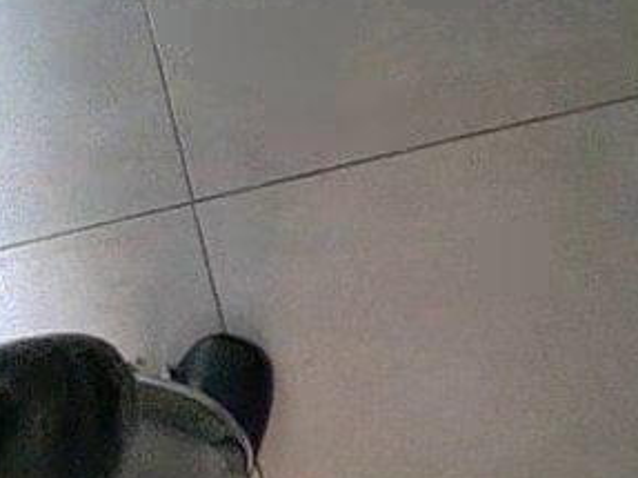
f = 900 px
Prompt: How far away from the viewer does the spot at pixel (236, 370) sit? Answer in millimetres. Format: JSON
Response: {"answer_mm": 581}

Prompt: Need depth of the spot at pixel (61, 165) from the camera. Answer in millimetres. Format: JSON
Response: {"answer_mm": 611}

Prompt: distance camera the spot at pixel (319, 421)
Answer in millimetres. Format: JSON
Response: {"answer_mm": 603}

Prompt: How far is the spot at pixel (234, 230) to the spot at pixel (61, 165)? Answer in millimetres. Format: JSON
Response: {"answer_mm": 123}

Prompt: Let me check the distance from the spot at pixel (507, 341) to the spot at pixel (450, 341). Answer in millimetres. Format: JSON
Response: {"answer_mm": 39}

Prompt: Checking: how far is the spot at pixel (319, 421) from the spot at pixel (236, 370)? Answer in millimetres. Format: JSON
Response: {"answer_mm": 69}

Prompt: How far away does the spot at pixel (234, 230) sit from the point where this was shot? Answer in millimetres. Format: JSON
Response: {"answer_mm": 609}

Prompt: What's the distance from my viewpoint to the spot at pixel (450, 341)? Answer in millimetres. Format: JSON
Response: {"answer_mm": 606}

